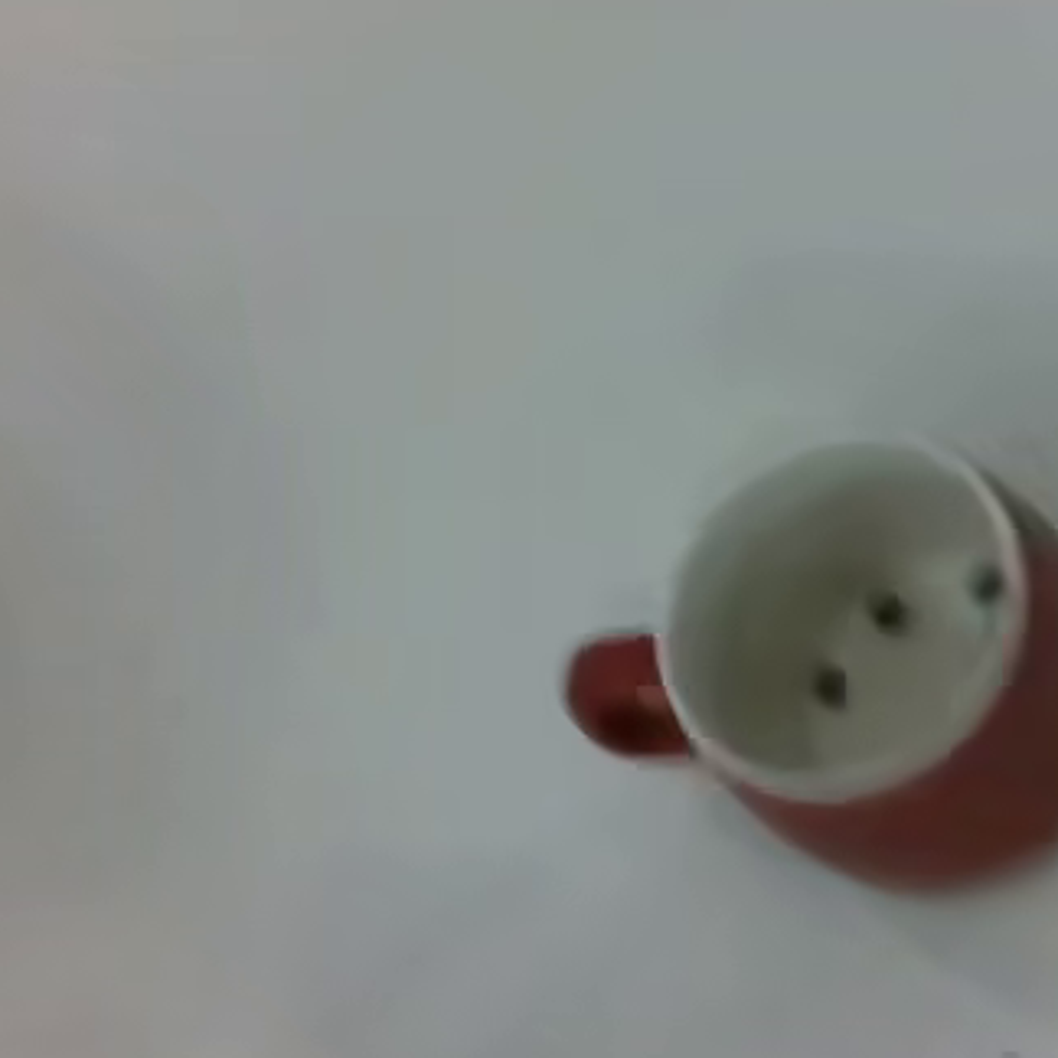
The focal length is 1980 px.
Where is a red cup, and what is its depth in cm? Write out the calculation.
Position in the image: (866, 661)
Edges: (706, 521), (1042, 849)
Apparent span = √((1042 - 706)² + (849 - 521)²) = 470 px
Actual span ≈ 10.1 cm
Depth = focal length × actual span / apparent span = 1980 × 10.1 / 470 = 42.5 cm
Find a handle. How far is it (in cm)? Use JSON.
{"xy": [622, 710], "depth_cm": 43.0}
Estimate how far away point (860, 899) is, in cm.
46.0
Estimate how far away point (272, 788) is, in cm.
53.8
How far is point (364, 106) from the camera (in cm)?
60.3
